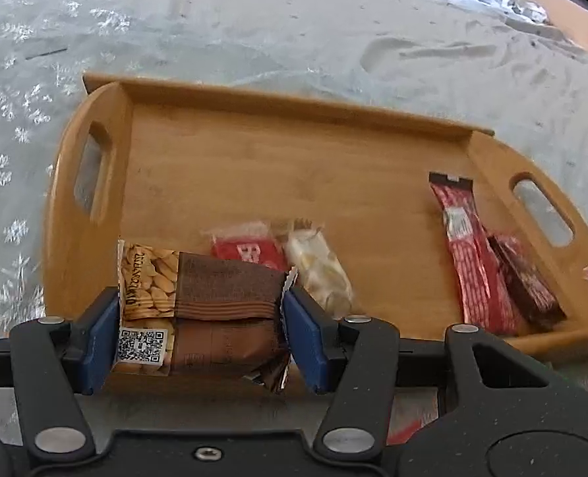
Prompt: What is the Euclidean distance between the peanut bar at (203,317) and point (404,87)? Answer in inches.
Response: About 18.9 inches.

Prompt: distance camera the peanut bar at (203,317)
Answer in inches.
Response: About 5.5 inches.

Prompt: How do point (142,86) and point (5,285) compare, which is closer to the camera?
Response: Point (5,285).

